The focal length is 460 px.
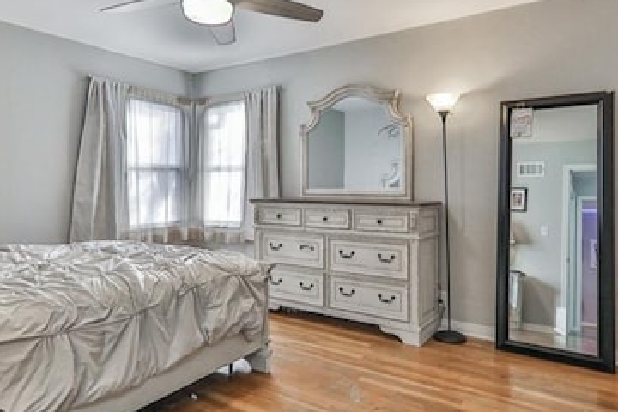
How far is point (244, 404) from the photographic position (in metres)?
2.50

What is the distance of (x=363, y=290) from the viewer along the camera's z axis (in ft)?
11.7

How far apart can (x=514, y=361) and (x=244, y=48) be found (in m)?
3.40

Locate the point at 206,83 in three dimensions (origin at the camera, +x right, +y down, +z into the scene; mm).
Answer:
(-1135, -1378, 4993)

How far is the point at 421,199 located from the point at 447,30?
4.51 feet

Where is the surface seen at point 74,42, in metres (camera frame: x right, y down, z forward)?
(-2.06, -1.45, 3.92)

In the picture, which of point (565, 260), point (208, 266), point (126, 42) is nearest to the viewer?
point (208, 266)

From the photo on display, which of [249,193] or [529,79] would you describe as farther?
[249,193]

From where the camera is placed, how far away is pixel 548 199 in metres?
3.14

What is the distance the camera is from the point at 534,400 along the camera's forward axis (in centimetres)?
253

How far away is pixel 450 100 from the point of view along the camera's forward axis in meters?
3.39

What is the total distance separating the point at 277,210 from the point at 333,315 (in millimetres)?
1006

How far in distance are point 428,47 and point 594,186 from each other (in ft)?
5.29

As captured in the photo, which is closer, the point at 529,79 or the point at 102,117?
the point at 529,79

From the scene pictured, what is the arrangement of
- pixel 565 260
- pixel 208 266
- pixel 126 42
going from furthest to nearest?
pixel 126 42 > pixel 565 260 > pixel 208 266

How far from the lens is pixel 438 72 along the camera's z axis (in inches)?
142

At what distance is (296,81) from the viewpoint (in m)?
4.35

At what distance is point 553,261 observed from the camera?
314 cm

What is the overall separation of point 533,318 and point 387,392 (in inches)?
51.1

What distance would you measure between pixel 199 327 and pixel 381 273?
60.3 inches

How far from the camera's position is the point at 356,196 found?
3971 millimetres

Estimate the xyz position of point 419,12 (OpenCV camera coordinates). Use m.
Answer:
(0.84, -1.47, 3.37)

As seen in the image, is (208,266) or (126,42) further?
(126,42)
